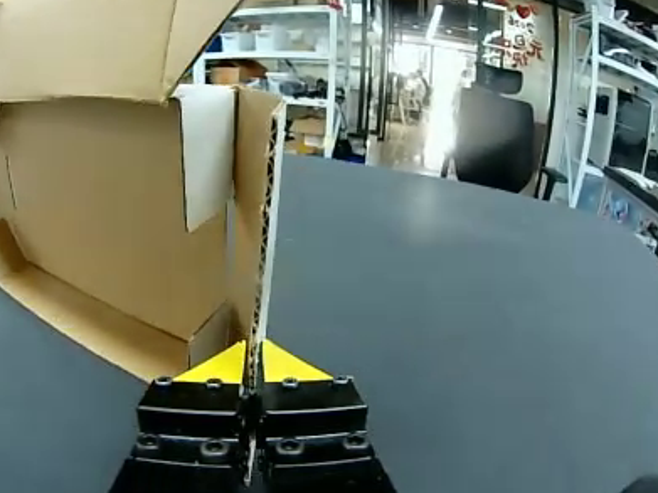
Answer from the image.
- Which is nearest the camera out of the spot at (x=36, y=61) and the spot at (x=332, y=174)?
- The spot at (x=36, y=61)
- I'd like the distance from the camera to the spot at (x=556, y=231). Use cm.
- 39.3 cm
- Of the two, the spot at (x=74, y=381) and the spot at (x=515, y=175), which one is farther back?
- The spot at (x=515, y=175)
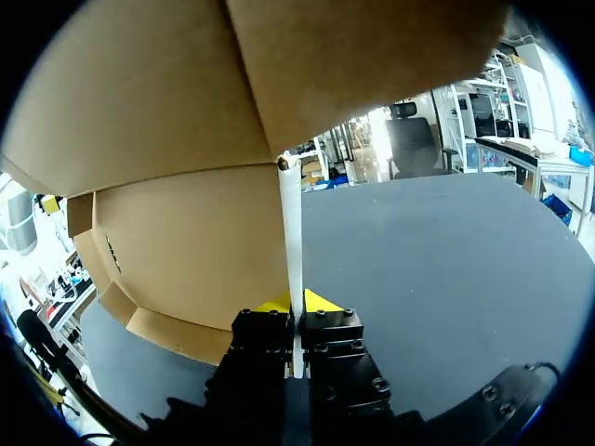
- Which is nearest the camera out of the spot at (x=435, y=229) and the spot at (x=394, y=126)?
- The spot at (x=435, y=229)
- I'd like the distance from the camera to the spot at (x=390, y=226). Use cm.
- 29.6 cm
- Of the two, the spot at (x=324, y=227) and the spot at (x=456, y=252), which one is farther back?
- The spot at (x=324, y=227)
